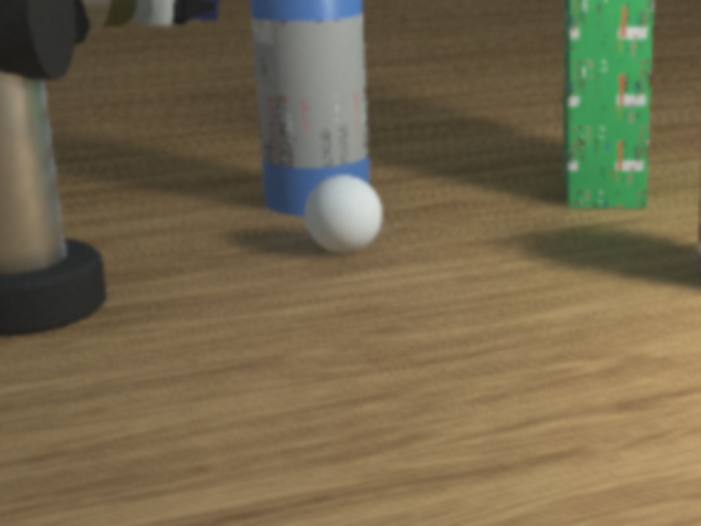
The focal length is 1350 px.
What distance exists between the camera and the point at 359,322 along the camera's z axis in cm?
86.9

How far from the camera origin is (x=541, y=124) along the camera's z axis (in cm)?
140.7

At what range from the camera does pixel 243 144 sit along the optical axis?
4.477 feet

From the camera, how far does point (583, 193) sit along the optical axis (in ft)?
3.592

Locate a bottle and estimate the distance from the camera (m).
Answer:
(304,18), 1.061 m

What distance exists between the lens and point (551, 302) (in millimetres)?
887

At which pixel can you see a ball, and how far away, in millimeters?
[344,213], 977 millimeters

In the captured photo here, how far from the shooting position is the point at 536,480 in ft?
2.122
